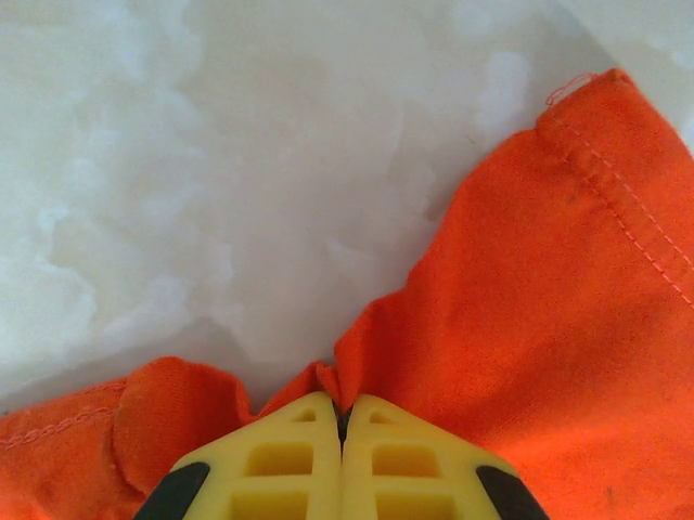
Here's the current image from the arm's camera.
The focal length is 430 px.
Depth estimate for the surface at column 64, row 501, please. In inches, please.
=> 3.4 inches.
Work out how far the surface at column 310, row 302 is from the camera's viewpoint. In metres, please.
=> 0.094 metres.
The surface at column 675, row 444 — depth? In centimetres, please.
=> 10.1 centimetres.
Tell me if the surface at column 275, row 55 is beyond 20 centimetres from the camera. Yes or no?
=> No.
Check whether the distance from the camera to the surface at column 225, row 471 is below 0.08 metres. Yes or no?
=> Yes.
